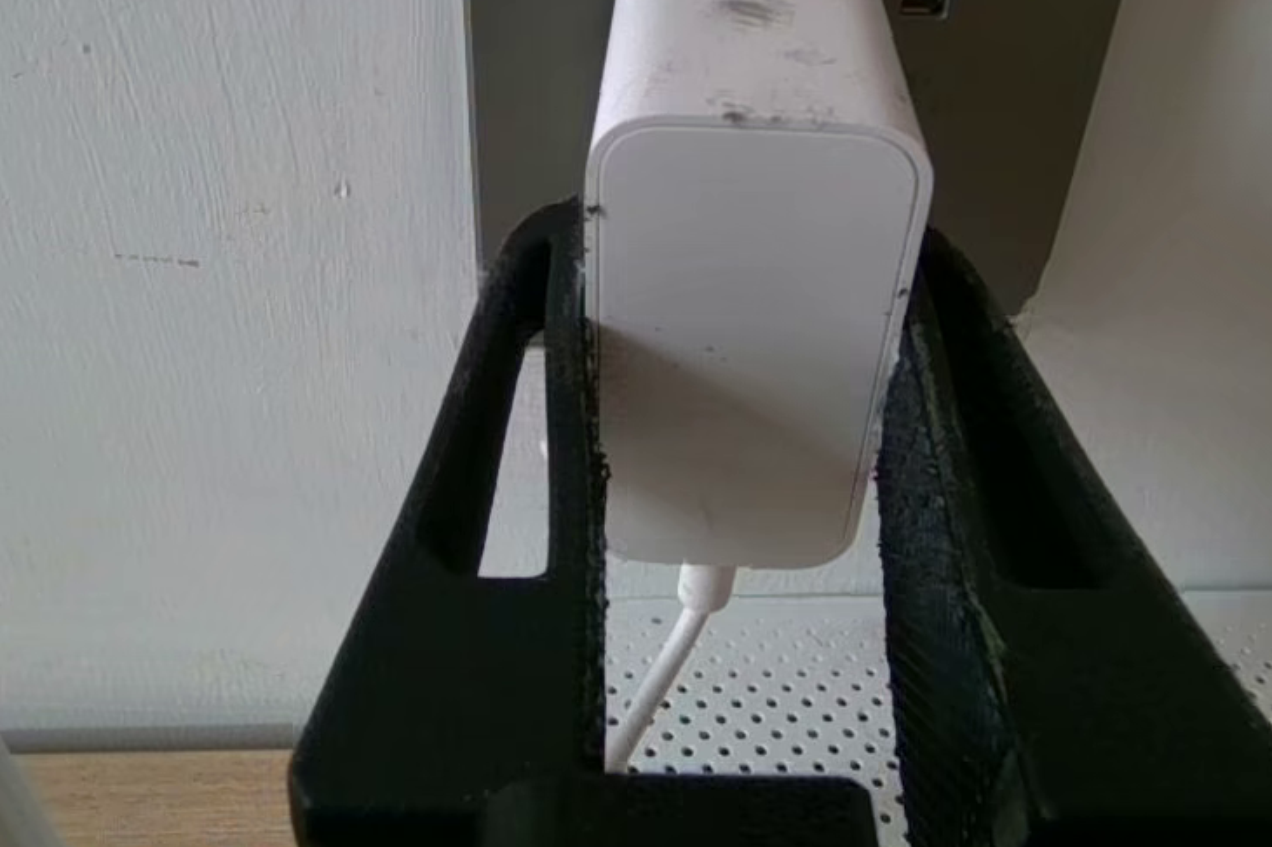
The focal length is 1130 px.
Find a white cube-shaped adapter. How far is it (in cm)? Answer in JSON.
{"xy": [778, 419], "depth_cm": 11.4}
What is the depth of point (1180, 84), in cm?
16.7
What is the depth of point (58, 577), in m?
0.22
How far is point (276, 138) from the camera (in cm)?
16.9
